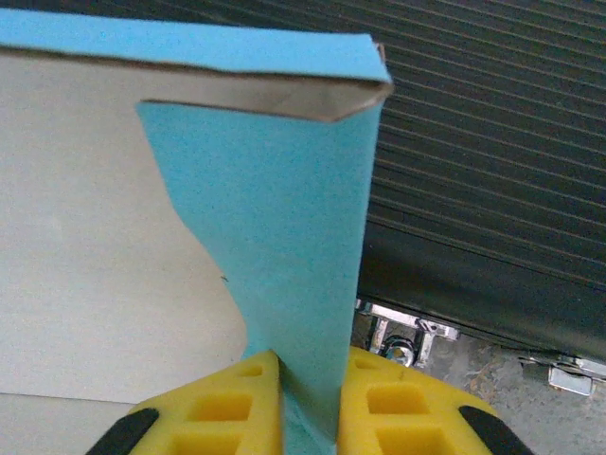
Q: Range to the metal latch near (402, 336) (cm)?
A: 11.6 centimeters
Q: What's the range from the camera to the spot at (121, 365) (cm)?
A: 13.4 centimeters
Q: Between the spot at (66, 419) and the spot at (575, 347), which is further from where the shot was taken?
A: the spot at (66, 419)
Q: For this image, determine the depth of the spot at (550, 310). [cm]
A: 8.6 centimeters
